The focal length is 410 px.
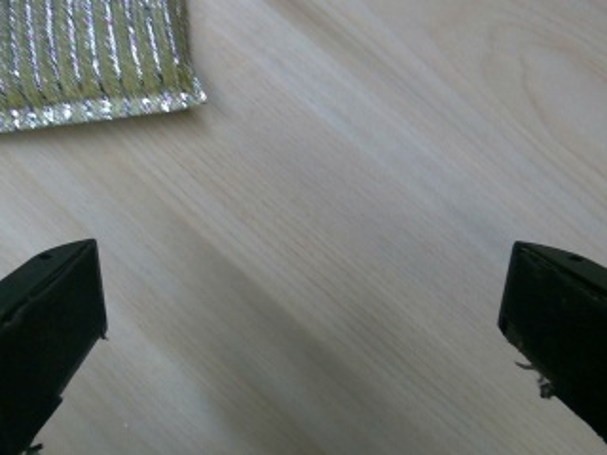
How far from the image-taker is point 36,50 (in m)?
0.127

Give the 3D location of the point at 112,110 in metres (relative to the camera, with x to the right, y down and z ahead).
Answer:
(-0.062, -0.038, 0.129)

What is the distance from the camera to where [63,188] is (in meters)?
0.135

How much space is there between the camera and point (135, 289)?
0.132 meters

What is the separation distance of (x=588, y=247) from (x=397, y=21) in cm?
10.2

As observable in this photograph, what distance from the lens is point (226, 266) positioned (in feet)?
0.444

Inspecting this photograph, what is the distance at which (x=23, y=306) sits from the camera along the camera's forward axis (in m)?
0.059

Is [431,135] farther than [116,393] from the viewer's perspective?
Yes

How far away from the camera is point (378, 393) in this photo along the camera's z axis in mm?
133

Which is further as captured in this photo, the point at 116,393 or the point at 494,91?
the point at 494,91

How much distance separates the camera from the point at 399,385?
0.134 m

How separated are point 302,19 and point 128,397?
5.65 inches

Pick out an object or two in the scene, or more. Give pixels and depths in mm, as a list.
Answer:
- sponge [57, 61]: 127 mm

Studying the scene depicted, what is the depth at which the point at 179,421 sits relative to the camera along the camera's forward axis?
0.127 m

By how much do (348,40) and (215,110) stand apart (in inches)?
2.15

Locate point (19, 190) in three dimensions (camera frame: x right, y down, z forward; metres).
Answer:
(-0.098, -0.013, 0.133)

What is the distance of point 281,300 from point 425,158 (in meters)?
0.069
